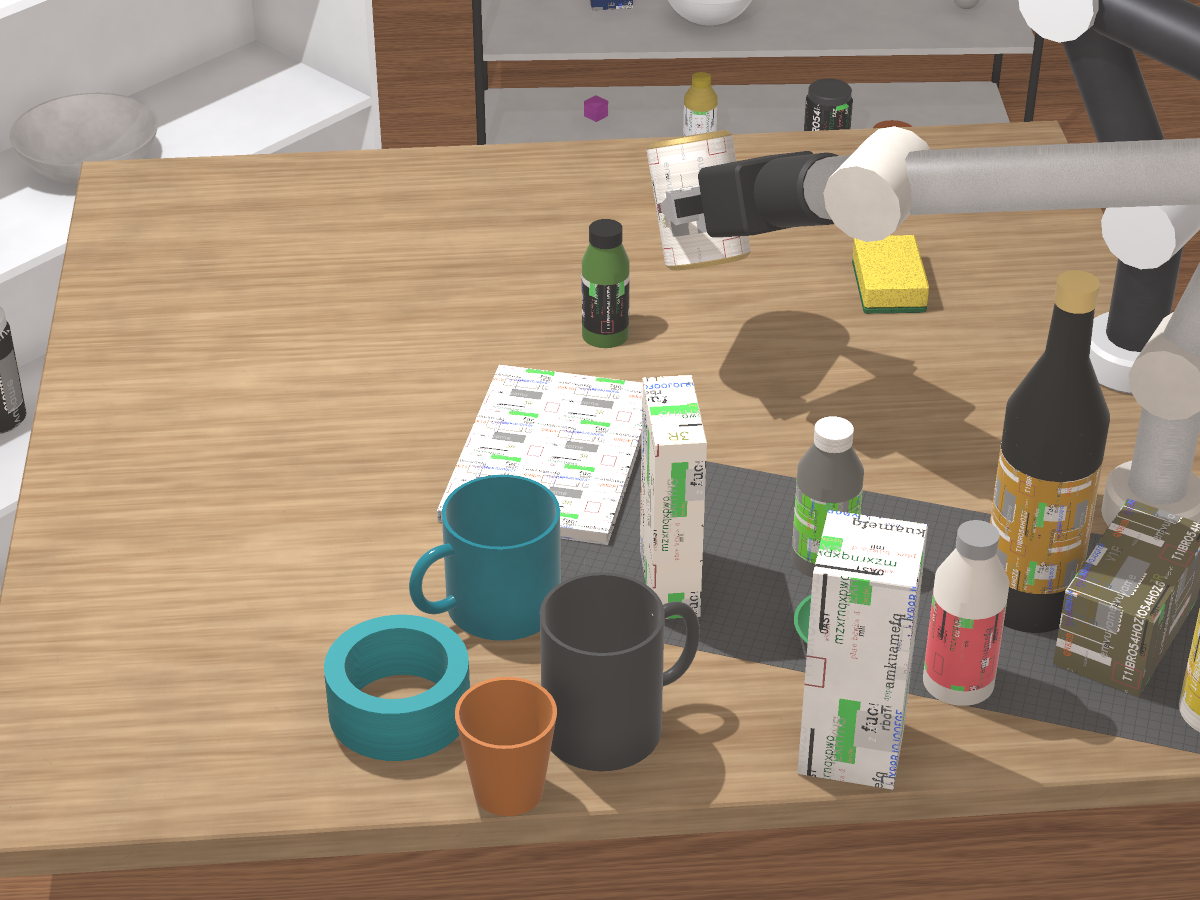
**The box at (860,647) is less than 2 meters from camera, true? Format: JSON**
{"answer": true}

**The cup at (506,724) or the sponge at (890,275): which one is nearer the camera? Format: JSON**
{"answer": "cup"}

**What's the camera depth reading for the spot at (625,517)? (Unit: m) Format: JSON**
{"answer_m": 1.86}

